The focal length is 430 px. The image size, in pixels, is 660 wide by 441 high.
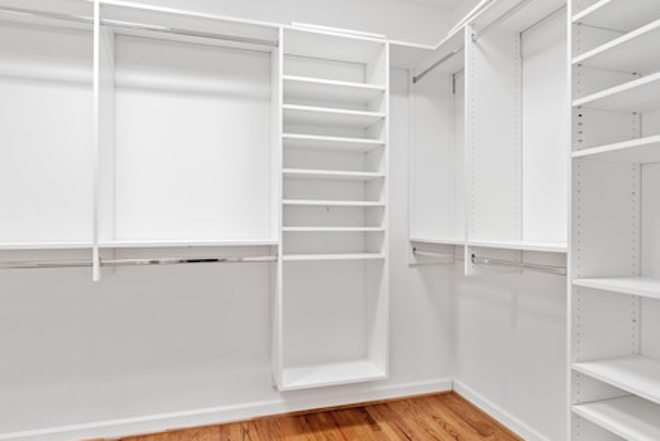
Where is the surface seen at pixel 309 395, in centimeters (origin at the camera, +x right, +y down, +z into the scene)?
(-13, 112, 269)

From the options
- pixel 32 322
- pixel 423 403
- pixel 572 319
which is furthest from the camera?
pixel 423 403

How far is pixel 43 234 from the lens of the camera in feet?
7.63

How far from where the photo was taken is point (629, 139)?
66.9 inches

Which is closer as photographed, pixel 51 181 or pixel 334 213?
pixel 51 181

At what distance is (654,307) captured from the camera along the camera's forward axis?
1.69 meters

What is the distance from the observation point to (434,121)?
3006mm

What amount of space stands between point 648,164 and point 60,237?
9.31 ft

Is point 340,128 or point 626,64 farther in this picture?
point 340,128

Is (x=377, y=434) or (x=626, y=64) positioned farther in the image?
(x=377, y=434)

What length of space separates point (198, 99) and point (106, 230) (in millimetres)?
919

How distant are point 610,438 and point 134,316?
2402 millimetres

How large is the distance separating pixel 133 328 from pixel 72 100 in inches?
51.2

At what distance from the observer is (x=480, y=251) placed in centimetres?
254

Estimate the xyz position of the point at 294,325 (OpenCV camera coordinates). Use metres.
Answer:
(-0.23, 0.68, 2.74)

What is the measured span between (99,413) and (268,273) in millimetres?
1210

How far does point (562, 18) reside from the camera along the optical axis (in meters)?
2.15

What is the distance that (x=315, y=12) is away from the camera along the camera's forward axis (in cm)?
277

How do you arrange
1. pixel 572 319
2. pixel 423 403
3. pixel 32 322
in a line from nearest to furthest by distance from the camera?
1. pixel 572 319
2. pixel 32 322
3. pixel 423 403

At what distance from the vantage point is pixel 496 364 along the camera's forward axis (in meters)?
2.58

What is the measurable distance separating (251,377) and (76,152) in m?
1.63

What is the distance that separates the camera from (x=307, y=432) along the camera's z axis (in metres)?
2.42

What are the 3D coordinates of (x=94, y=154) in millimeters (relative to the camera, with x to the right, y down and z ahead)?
(-1113, -311, 2079)
